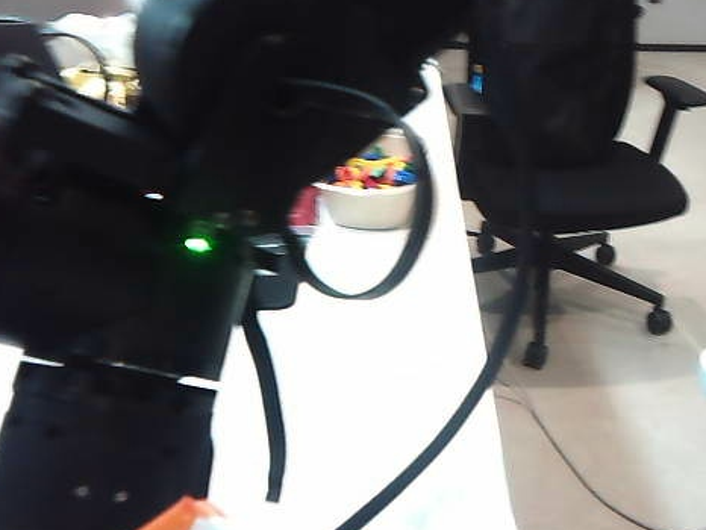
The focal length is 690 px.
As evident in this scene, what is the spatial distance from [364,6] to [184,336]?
0.097m

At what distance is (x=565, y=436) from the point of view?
1.499m

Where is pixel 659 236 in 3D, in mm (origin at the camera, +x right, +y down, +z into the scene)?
(1082, -100, 2362)

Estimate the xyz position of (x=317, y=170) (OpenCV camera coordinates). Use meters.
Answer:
(-0.009, -0.025, 0.182)

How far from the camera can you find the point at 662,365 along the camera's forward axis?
5.620 ft

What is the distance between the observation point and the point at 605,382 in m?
1.658

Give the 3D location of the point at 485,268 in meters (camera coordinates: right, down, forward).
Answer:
(0.388, 0.011, 1.990)

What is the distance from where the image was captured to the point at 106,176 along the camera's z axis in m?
0.173

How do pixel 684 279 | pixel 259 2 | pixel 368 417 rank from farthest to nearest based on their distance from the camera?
pixel 684 279
pixel 368 417
pixel 259 2

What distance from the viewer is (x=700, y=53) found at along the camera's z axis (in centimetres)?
504.4

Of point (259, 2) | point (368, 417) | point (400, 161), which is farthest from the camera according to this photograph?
point (400, 161)

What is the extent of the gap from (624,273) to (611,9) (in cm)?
93.0

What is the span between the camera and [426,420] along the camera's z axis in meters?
0.450

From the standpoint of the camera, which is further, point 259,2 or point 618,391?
point 618,391

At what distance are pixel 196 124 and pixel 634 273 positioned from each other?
2176 millimetres

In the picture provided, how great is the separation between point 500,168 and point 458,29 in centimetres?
144.0

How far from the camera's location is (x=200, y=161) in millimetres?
171

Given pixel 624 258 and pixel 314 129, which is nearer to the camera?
pixel 314 129

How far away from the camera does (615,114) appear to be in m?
1.613

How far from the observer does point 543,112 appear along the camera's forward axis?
1576 mm

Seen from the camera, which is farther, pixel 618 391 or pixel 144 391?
pixel 618 391

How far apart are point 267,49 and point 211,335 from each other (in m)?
0.078

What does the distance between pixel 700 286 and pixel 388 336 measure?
184.0cm
